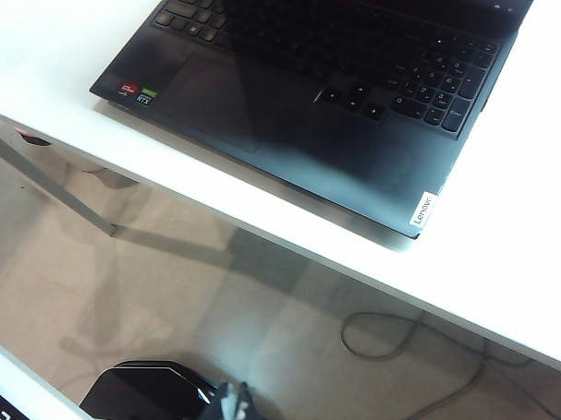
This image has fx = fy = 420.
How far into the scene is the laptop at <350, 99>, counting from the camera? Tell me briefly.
The laptop appears at a camera distance of 392 mm.
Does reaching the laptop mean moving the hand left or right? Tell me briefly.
Measured against the claw, the laptop lies right.
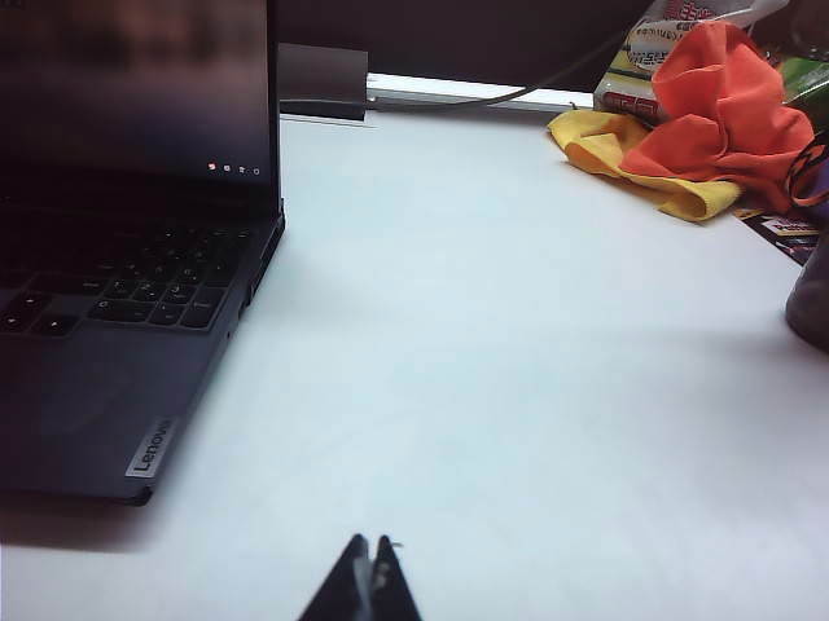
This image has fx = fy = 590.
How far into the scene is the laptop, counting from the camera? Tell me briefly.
The laptop appears at a camera distance of 388 mm.
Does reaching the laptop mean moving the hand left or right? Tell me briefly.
Measured against the claw, the laptop lies left.
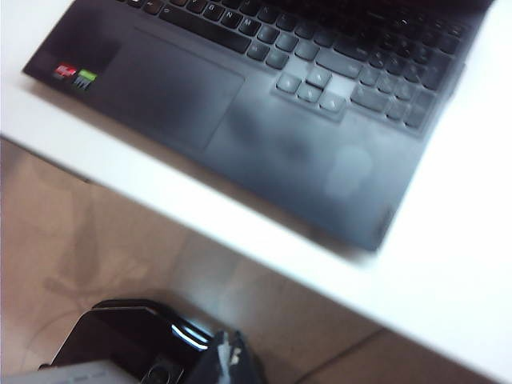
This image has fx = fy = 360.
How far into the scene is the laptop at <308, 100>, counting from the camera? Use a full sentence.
The laptop at <308, 100> appears at a camera distance of 308 mm.
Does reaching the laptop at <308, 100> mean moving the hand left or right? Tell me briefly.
Measured against the claw, the laptop at <308, 100> lies right.
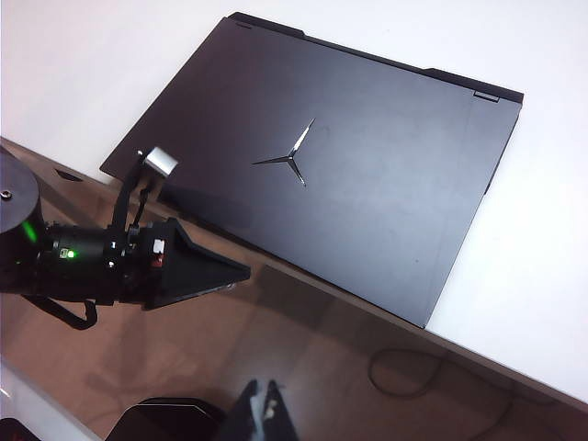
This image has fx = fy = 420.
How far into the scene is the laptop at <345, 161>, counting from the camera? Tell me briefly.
The laptop appears at a camera distance of 411 mm.
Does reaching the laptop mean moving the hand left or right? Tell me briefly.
Measured against the claw, the laptop lies right.
